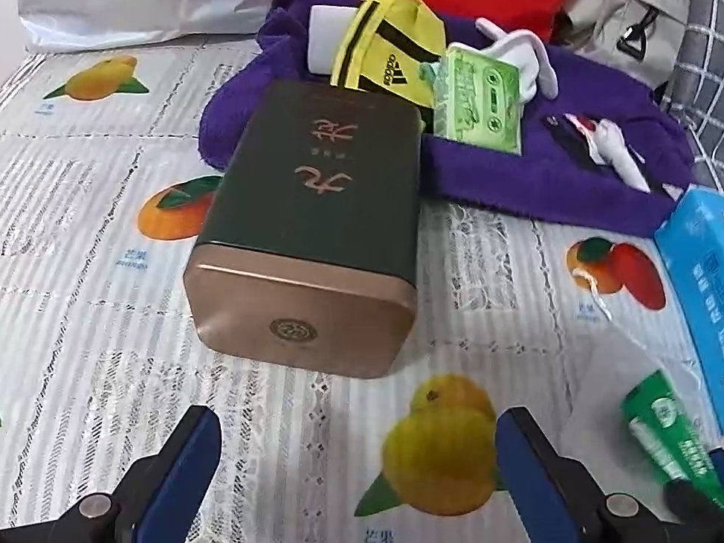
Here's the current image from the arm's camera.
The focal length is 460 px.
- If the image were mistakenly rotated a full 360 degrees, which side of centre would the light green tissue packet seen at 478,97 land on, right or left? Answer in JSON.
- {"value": "right"}
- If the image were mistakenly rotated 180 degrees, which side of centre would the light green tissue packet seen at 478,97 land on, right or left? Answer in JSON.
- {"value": "left"}
